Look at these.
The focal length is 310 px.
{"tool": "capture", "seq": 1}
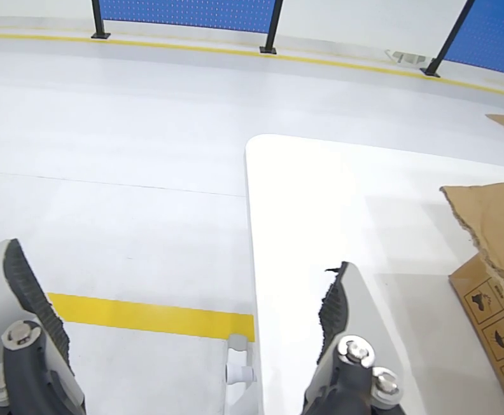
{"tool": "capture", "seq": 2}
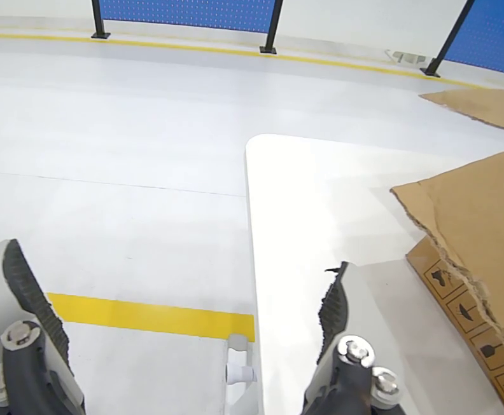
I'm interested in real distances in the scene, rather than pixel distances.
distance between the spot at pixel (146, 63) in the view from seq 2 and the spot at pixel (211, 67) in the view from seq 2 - 0.5 meters
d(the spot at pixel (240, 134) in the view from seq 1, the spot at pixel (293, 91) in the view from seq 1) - 0.7 meters
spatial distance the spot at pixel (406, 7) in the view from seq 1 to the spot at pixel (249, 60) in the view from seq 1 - 1.2 meters
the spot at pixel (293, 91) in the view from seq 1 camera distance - 2.3 meters
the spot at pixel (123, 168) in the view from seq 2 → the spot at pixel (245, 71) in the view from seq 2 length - 1.4 meters
